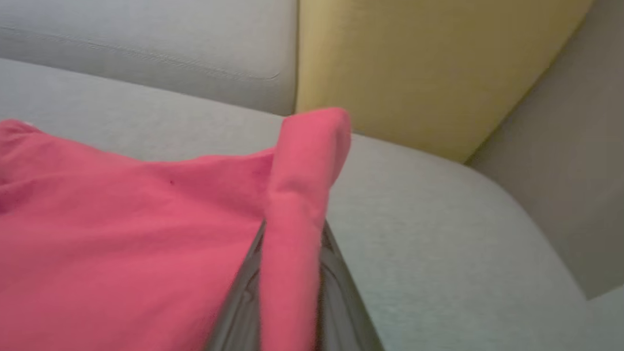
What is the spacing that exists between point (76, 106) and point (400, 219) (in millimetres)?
309

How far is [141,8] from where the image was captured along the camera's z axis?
476mm

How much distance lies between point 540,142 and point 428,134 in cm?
14.5

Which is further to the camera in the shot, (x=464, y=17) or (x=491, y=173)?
(x=491, y=173)

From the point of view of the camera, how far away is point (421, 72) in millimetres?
387

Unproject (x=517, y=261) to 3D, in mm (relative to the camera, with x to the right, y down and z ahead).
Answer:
(191, 81, 272)

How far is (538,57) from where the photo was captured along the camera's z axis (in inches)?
15.01

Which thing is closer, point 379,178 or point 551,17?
point 379,178

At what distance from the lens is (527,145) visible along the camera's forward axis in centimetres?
42.4

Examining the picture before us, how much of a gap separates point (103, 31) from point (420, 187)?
1.657 feet

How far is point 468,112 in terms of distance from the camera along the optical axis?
1.412ft

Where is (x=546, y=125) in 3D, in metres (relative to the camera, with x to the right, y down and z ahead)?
(0.318, -0.067, 0.404)

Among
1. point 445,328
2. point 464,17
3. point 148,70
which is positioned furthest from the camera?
point 148,70

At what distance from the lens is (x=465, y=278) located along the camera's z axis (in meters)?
0.230

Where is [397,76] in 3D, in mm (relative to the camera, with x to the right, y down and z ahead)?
(112, -131, 390)

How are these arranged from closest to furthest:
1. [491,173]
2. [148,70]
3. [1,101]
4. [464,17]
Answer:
[1,101] → [464,17] → [148,70] → [491,173]

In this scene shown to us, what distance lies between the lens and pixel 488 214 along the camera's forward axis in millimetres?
318

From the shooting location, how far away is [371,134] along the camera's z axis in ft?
1.467

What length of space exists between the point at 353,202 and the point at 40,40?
1.659 feet

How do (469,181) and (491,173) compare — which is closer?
(469,181)

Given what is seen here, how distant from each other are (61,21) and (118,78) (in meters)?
0.129

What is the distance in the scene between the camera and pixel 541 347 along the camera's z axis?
0.206 meters

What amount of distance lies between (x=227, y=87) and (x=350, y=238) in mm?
340
